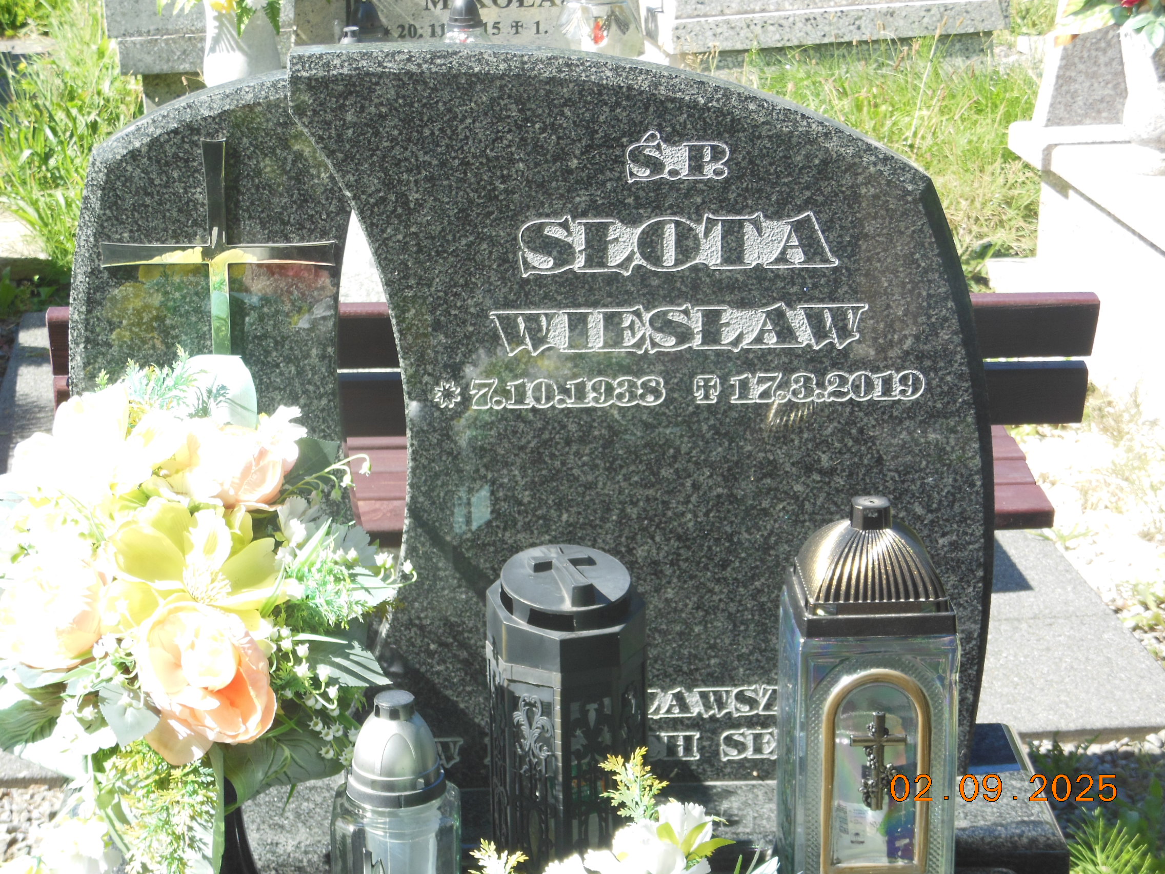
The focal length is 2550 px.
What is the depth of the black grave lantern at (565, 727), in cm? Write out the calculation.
Edge pixels: (563, 544), (571, 853)
True size ≈ 26.8 cm
Size in the image = √((571 - 563)² + (853 - 544)²) = 309 px
Distance from the camera = focal length · true size / size in the image = 2550 · 26.8 / 309 = 221.2 cm
